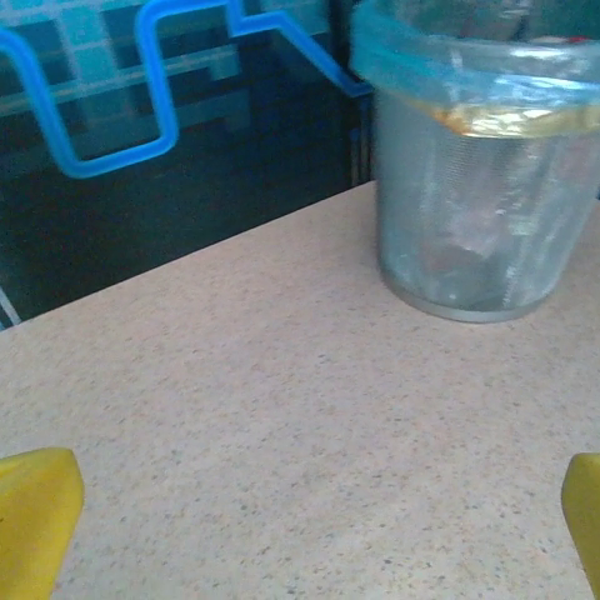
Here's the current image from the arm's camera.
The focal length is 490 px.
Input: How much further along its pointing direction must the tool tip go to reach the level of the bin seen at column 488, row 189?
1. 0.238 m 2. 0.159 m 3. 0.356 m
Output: 3.
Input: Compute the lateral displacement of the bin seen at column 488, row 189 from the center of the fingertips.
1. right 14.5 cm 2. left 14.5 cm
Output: 1.
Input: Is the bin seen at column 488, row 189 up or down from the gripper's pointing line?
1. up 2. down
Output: 2.
